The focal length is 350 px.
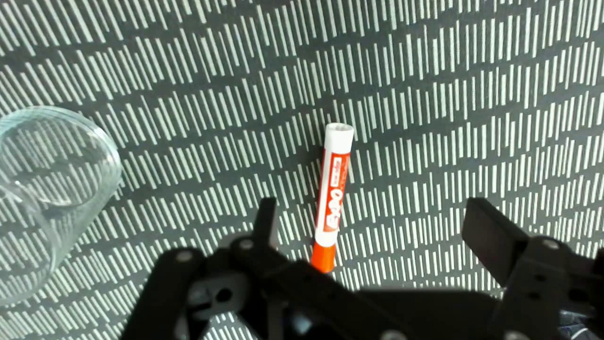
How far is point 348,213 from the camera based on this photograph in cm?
27.0

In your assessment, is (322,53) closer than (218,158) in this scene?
Yes

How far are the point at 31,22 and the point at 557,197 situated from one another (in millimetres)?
380

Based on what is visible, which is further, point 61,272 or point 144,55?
point 61,272

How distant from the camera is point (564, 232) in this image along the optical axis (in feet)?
0.96

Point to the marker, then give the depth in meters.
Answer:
(334,198), 0.237 meters

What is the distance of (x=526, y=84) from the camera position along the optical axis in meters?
0.24

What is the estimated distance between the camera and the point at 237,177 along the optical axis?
24.8 cm

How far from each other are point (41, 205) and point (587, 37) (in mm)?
386

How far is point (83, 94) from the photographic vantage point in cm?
21.5

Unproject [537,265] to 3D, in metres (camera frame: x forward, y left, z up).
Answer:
(0.096, -0.065, -0.026)

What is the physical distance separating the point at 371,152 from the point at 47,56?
0.690 feet

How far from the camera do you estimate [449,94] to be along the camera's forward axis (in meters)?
0.23

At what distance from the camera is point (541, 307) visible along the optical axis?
81 millimetres

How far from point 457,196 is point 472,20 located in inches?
5.01

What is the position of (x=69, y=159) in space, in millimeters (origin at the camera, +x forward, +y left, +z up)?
(231, 156, 7)

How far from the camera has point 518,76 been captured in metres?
0.23

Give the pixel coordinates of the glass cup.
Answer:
(62, 198)

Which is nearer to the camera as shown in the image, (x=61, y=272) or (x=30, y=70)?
(x=30, y=70)
